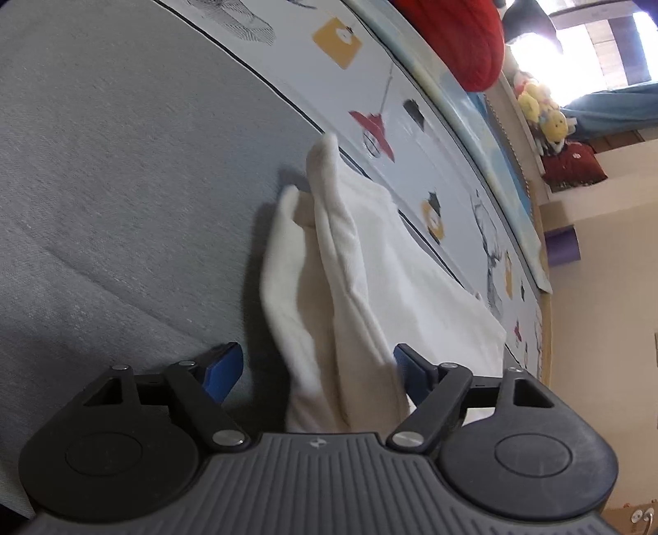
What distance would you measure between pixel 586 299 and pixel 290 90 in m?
1.654

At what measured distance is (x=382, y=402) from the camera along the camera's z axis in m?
0.142

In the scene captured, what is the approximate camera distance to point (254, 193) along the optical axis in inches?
7.49

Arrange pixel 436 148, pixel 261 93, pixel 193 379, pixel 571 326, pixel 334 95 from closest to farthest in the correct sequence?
pixel 193 379 < pixel 261 93 < pixel 334 95 < pixel 436 148 < pixel 571 326

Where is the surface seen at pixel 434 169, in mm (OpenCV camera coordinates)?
(162, -154, 407)

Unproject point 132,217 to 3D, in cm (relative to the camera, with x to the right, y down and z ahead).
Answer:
(-9.8, -3.0, 13.5)

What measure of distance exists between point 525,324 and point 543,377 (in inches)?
12.88

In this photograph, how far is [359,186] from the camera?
0.214 meters

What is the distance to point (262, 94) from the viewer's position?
0.685ft

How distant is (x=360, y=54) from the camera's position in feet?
1.103

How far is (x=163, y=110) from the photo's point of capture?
15.1 centimetres

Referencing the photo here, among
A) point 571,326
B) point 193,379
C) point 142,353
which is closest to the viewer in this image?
point 193,379

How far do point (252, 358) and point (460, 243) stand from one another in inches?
14.23

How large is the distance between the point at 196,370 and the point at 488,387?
10.2cm

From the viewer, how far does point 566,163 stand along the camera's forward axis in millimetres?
1151

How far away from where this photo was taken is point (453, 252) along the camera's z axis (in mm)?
396

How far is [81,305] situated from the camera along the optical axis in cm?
11.1

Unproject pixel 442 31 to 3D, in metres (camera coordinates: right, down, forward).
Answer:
(0.299, -0.609, 0.541)

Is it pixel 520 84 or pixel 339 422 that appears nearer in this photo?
pixel 339 422

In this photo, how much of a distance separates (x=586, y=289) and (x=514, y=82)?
129.1 centimetres

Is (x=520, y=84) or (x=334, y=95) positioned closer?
(x=334, y=95)

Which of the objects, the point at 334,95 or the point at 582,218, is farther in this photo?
the point at 582,218
